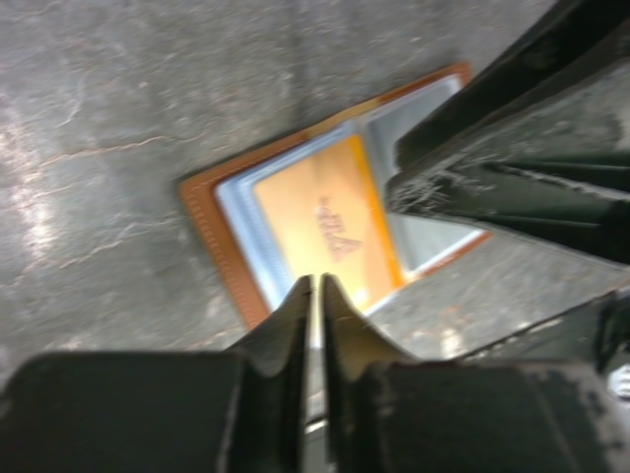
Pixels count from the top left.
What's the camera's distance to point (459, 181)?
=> 0.126 meters
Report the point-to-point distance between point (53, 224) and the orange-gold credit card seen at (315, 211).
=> 0.102 meters
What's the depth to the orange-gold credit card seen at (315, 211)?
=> 0.175 meters
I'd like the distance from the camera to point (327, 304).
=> 0.113 meters
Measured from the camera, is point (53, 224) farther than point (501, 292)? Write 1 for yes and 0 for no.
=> 0
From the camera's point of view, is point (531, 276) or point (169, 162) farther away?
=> point (531, 276)
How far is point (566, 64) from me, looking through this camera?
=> 0.117 meters
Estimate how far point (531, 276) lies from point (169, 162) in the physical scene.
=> 0.256 meters
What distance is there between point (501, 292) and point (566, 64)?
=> 0.184 meters
